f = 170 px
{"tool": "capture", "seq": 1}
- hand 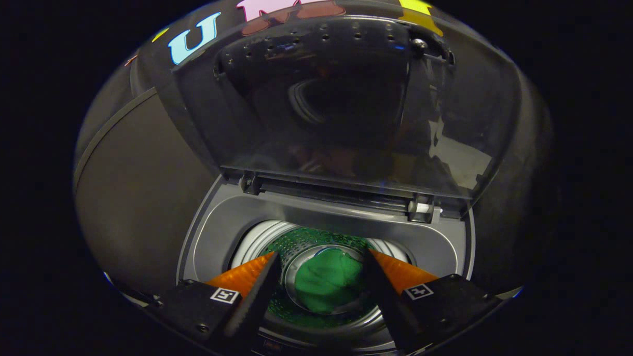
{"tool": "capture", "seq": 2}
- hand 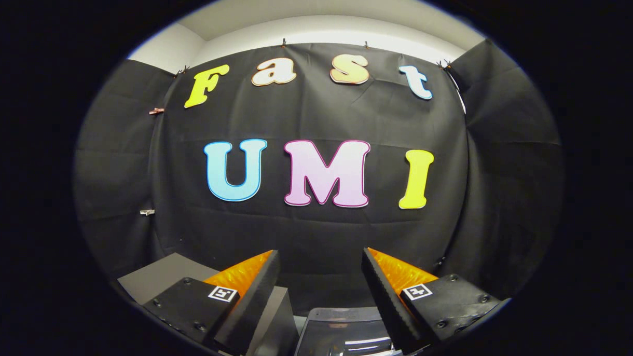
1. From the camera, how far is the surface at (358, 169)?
66.1 centimetres
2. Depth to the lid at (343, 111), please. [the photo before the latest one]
12.6 centimetres
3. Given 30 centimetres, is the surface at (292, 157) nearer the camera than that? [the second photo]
No
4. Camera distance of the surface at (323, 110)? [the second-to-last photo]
12.9 centimetres
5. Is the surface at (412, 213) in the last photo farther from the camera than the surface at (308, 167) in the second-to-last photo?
Yes
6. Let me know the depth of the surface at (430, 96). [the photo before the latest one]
9.2 centimetres
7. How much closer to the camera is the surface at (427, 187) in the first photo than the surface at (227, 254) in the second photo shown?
52.8 centimetres
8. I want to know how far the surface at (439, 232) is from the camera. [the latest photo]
64.7 centimetres
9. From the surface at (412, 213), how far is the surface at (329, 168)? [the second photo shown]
43.7 centimetres
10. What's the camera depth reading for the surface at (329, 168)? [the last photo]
66.6 centimetres
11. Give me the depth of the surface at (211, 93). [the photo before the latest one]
14.0 centimetres
